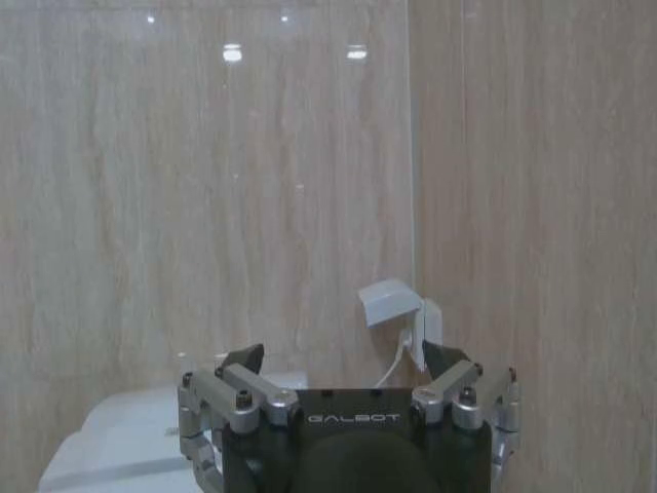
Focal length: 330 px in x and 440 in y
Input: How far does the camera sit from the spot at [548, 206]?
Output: Roughly 37.2 centimeters from the viewpoint.
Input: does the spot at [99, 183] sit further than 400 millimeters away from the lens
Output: Yes
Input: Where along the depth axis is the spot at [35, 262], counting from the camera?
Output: The spot at [35, 262] sits about 71.8 centimeters away.
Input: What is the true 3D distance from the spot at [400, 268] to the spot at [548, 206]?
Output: My estimate is 42.2 centimeters.
